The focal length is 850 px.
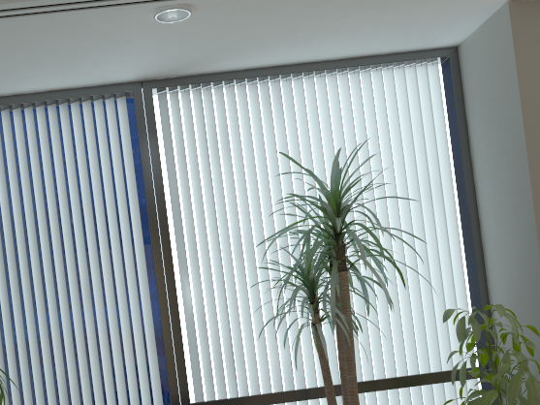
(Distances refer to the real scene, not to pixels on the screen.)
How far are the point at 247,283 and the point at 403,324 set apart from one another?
1154mm

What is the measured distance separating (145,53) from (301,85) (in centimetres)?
129

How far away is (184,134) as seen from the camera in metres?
6.17

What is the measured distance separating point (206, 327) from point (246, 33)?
78.1 inches

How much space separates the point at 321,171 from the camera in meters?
6.22

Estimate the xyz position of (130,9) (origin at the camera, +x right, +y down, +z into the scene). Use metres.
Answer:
(-0.75, -1.03, 4.69)

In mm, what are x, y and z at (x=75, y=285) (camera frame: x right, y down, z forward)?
(-1356, 570, 5853)

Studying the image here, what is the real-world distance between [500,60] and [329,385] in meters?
2.31

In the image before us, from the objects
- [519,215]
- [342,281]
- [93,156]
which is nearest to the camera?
[342,281]

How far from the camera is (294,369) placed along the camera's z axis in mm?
6015

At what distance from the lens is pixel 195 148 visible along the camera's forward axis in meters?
6.10

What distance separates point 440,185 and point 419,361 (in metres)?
1.27

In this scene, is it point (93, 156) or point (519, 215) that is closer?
point (519, 215)

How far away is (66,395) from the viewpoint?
572 centimetres

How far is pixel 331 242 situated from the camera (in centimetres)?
518

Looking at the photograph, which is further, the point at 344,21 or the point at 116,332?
the point at 116,332

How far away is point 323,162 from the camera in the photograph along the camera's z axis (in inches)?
245

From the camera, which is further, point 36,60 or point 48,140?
point 48,140

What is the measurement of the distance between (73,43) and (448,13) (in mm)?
2310

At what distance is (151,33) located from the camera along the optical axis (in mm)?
5119

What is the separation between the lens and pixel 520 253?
5612mm

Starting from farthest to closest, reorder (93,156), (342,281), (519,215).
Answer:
(93,156), (519,215), (342,281)

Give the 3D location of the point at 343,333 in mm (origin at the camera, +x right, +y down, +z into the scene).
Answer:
(446, 794, 5179)
